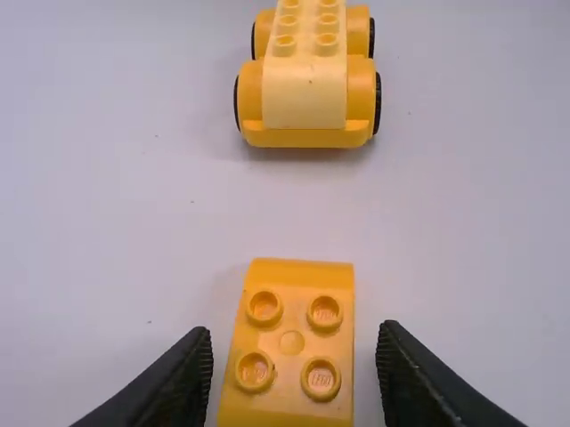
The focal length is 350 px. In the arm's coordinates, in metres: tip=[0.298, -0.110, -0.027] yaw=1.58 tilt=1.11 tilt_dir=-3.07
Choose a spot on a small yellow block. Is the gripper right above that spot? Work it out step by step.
Small yellow block: pixel (289, 357)
Where the gripper would land: (294, 342)
Error right in the image ≈ -0.001 m
Error up in the image ≈ -0.005 m
Image right, in the arm's axes = (cos(yaw), sin(yaw)) = (cos(1.58), sin(1.58)) = (-0.009, 1.000)
Image up, in the arm's axes = (-sin(yaw), cos(yaw)) = (-1.000, -0.009)
Move = error right · image right + error up · image up = -0.001 · (-0.009, 1.000) + (-0.005) · (-1.000, -0.009) = (0.005, -0.001) m
Goal = tip + move = (0.298, -0.110) + (0.005, -0.001) = (0.303, -0.111) m
Distance to move = √(0.005² + (-0.001)²) = 0.005 m
Lined up (within 0.02 m)? 0.005 < 0.02, so yes
